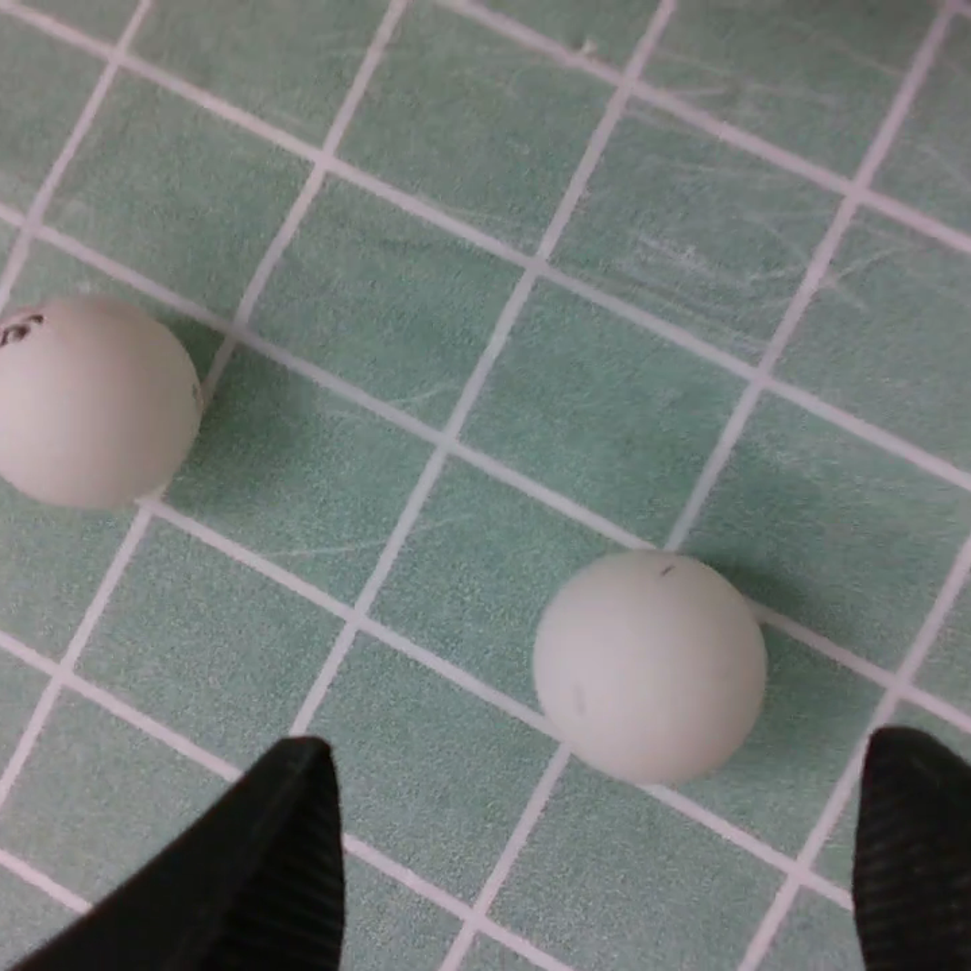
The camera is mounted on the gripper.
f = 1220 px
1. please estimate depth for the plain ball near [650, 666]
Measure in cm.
19.8 cm
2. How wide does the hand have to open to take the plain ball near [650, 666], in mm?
39 mm
